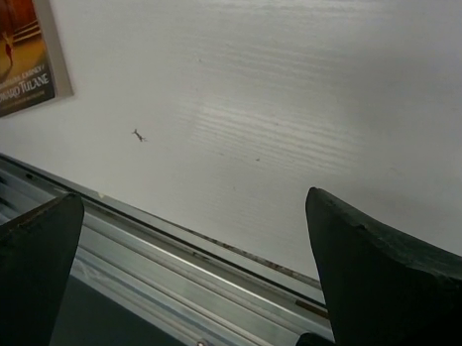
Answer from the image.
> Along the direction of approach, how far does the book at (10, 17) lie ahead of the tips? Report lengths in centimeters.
27.0 centimeters
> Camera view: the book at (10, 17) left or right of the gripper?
Left
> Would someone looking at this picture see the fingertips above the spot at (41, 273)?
Yes
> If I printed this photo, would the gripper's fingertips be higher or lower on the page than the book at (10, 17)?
Lower
